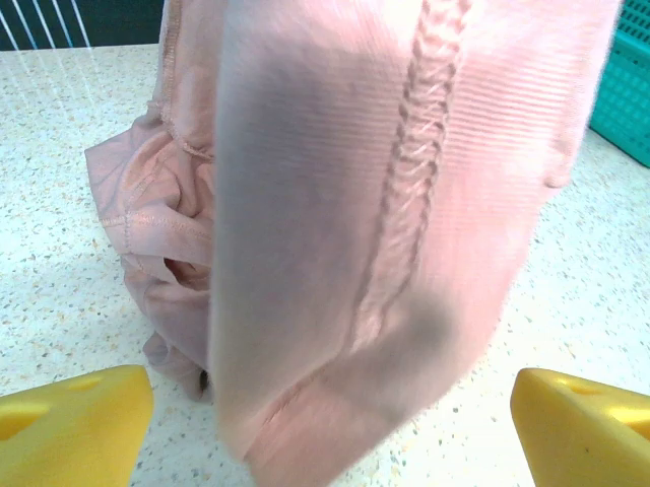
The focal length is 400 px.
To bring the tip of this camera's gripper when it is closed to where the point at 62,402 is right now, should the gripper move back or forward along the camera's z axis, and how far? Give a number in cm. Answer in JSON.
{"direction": "back", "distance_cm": 2.1}

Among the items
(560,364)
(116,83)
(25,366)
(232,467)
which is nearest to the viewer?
(232,467)

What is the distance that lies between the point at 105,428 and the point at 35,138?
382 millimetres

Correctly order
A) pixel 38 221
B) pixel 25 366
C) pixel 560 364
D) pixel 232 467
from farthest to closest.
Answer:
pixel 38 221
pixel 560 364
pixel 25 366
pixel 232 467

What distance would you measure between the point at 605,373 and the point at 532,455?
24.1 cm

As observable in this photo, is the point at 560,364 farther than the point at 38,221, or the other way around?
the point at 38,221

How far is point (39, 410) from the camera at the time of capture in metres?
0.071

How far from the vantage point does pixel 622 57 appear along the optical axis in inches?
16.05

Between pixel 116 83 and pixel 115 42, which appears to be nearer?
pixel 116 83

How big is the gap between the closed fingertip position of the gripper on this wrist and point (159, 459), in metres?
0.168

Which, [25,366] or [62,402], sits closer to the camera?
[62,402]

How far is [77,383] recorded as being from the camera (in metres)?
0.081

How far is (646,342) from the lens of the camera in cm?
29.1

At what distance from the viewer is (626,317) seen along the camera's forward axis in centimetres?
30.4

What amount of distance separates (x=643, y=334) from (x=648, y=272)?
71mm

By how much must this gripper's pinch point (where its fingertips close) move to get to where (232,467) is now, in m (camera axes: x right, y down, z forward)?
(-0.051, 0.086, 0.118)

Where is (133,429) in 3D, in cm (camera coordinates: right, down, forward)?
(-4.3, 4.2, 8.8)

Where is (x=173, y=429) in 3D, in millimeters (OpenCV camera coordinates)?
(-85, 104, 219)

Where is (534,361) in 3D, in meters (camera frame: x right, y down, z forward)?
(0.145, 0.082, 0.270)

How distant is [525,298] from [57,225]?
1.195 feet

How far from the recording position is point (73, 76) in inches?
16.82

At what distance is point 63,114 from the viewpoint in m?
0.385

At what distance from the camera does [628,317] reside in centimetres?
30.4

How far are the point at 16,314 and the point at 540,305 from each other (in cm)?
36.7

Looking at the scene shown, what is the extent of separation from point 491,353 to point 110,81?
46.0 cm

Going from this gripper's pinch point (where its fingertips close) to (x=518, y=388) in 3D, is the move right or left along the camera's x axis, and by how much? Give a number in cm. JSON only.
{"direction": "right", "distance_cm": 4.4}

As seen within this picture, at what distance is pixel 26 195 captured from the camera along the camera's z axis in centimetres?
31.5
